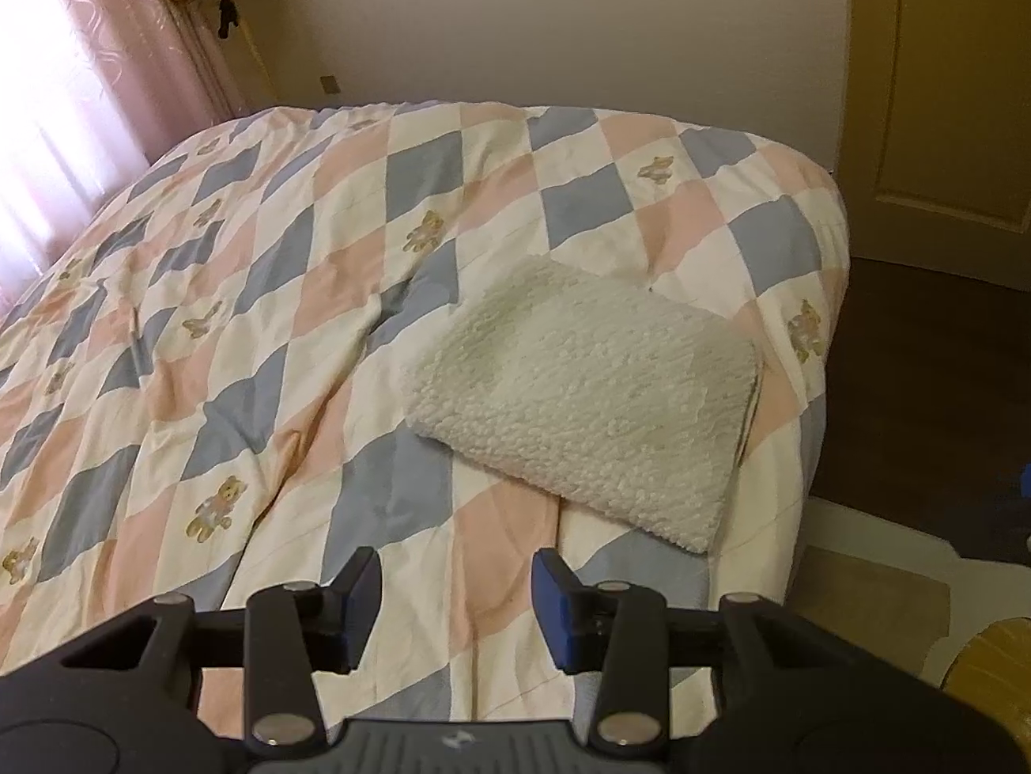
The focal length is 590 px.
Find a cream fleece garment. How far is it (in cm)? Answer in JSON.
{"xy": [587, 403], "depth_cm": 47.2}
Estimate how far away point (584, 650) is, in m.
0.100
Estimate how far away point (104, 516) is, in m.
0.616
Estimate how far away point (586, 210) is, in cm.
74.6
